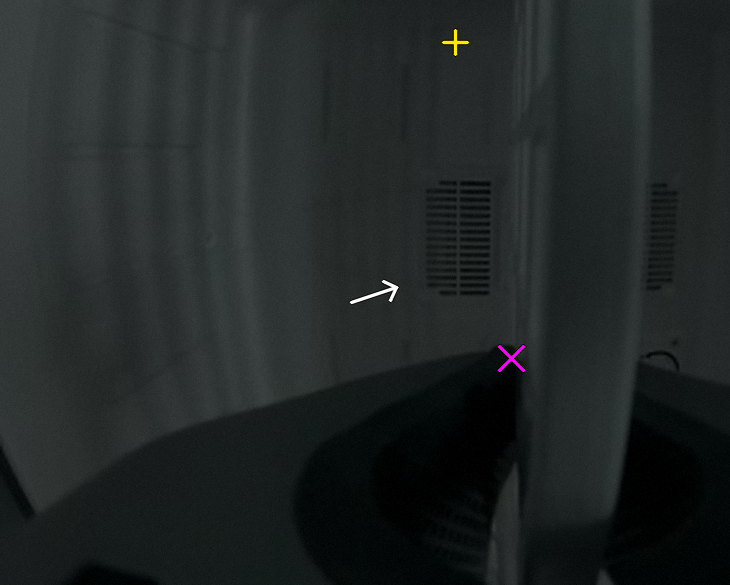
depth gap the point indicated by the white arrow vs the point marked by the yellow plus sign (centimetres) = 7.9
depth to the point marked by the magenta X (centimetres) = 8.5
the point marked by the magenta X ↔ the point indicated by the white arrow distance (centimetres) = 22.0
